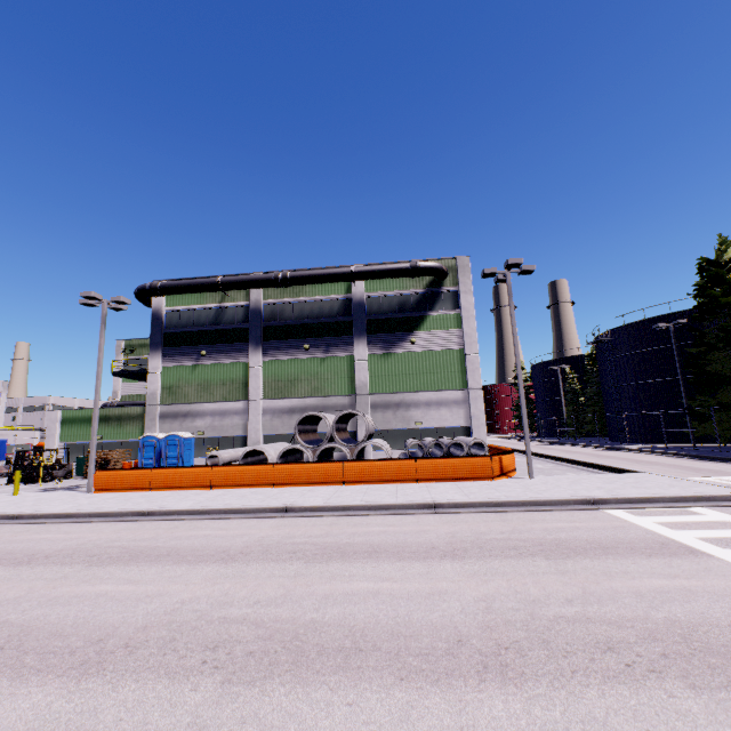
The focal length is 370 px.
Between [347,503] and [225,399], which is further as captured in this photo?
[225,399]

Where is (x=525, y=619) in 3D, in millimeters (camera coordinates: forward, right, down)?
(5207, 2286, 3621)

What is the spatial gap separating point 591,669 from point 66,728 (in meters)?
5.50

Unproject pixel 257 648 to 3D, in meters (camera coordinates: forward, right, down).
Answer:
(4.80, -1.42, 3.71)

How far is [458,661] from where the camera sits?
14.3 ft

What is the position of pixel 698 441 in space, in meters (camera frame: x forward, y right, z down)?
(32.53, 29.63, 6.76)

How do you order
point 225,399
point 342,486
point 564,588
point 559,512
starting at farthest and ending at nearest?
point 225,399 > point 342,486 > point 559,512 > point 564,588

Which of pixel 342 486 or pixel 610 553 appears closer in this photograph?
pixel 610 553

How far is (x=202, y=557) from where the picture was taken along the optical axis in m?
8.44

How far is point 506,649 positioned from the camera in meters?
4.54

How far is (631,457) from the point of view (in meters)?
25.6

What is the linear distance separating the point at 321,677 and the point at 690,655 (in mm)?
4316

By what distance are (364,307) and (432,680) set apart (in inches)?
974

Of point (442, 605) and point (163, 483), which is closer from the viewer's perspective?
point (442, 605)

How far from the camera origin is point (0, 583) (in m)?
7.44

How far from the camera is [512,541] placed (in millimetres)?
8609

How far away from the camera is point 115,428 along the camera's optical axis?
27844 mm

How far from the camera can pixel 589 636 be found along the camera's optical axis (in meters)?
4.73

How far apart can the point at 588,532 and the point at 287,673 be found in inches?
316

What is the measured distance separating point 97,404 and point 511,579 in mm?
20279

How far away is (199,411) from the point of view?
90.2 ft

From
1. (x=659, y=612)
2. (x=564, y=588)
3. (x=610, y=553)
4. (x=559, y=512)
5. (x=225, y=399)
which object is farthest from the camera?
(x=225, y=399)

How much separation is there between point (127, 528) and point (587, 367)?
177 feet
